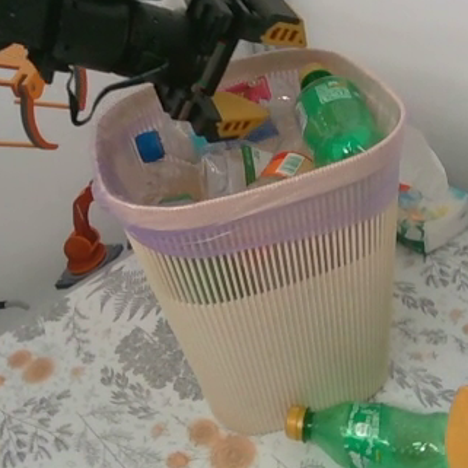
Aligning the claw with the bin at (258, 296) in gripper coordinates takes 0.033 m to the right and 0.194 m down.
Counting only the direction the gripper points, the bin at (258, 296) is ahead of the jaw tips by 0.310 m.
